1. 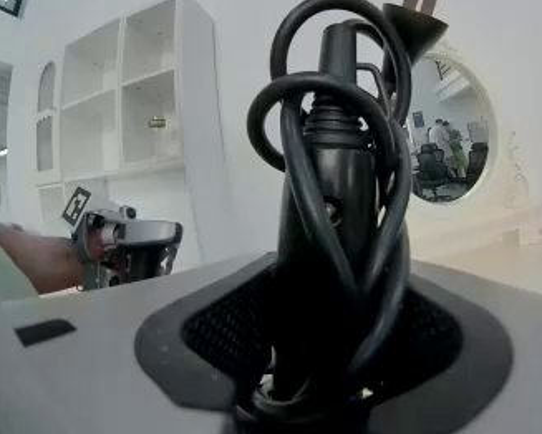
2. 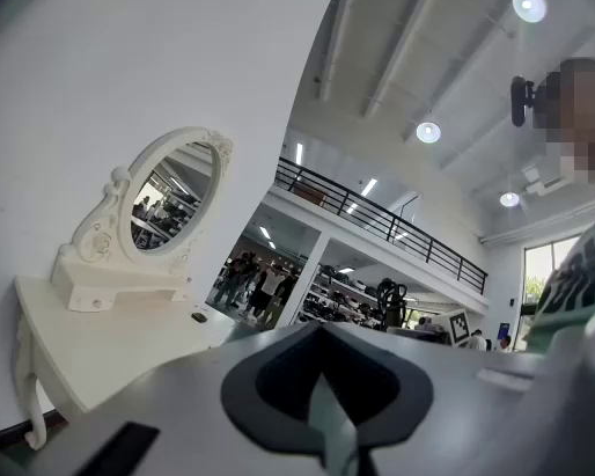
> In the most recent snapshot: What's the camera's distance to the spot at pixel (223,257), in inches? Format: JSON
{"value_in": 63.9}
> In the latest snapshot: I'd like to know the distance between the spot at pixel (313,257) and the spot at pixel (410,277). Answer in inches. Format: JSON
{"value_in": 92.7}
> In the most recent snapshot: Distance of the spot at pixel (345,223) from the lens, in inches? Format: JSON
{"value_in": 145.3}
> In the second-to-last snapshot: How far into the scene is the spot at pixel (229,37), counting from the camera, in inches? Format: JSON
{"value_in": 35.1}
